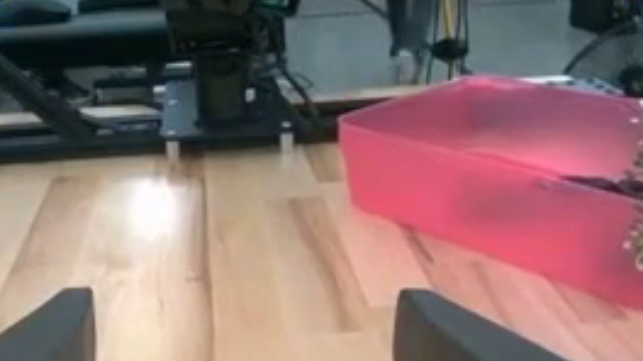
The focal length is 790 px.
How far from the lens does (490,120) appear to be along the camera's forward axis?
72.0cm

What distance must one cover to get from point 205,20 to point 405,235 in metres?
0.274

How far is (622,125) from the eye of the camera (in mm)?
652

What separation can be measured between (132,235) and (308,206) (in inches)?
5.47

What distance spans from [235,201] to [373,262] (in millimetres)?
144

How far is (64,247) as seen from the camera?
55.2 centimetres

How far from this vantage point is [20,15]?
1069mm

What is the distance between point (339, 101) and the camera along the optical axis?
0.849m

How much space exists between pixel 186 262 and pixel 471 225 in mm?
190

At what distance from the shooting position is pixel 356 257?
1.765 feet

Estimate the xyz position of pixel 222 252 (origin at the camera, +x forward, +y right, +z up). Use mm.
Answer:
(545, -70, -50)

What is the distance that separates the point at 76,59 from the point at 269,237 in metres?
0.605

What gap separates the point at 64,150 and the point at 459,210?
0.382 meters

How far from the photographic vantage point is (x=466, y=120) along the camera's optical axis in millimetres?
716

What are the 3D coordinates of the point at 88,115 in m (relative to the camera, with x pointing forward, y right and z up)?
(0.757, -0.230, 0.064)

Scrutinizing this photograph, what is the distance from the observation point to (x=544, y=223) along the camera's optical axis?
504 millimetres

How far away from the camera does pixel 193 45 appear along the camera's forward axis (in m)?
0.723

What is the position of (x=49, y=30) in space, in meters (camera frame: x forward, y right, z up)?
(1.036, -0.371, 0.205)
